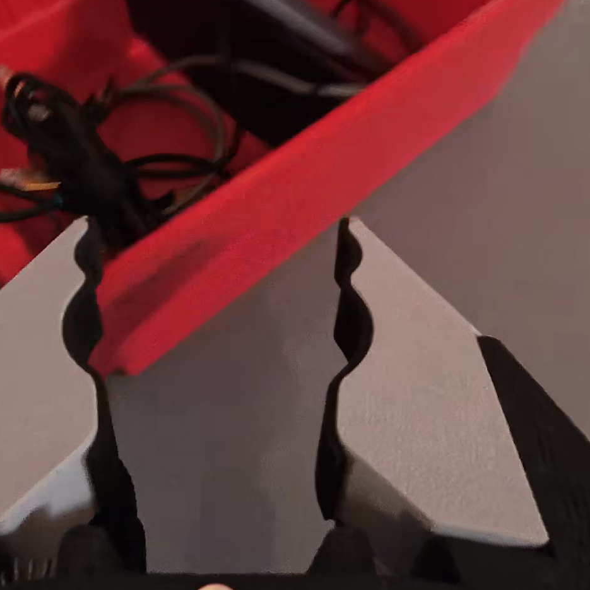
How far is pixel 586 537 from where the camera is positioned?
69 millimetres

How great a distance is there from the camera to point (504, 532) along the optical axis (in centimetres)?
6.8

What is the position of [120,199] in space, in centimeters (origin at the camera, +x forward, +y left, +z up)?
(21.3, 7.9, 4.3)

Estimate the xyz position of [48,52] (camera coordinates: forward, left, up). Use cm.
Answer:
(27.0, 14.6, 14.3)

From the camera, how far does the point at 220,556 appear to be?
19.8 centimetres

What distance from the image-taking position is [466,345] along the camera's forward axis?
95mm

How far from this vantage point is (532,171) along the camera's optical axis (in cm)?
29.0

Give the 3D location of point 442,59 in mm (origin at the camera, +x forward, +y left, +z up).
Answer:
(188, -50, 86)

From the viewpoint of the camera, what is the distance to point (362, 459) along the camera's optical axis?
0.073m

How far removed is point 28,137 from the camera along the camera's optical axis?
21.6 cm

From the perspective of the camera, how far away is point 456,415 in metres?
0.082

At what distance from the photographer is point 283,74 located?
21.9cm
